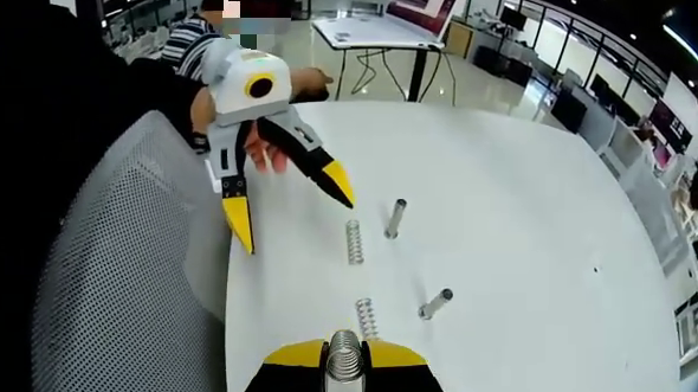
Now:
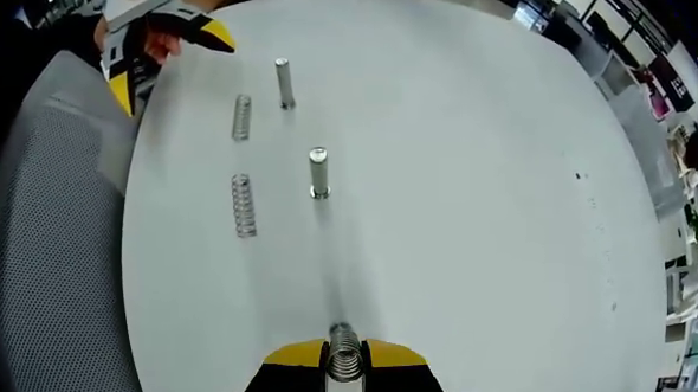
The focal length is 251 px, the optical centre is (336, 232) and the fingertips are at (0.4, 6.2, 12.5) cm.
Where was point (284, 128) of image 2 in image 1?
[387, 249]
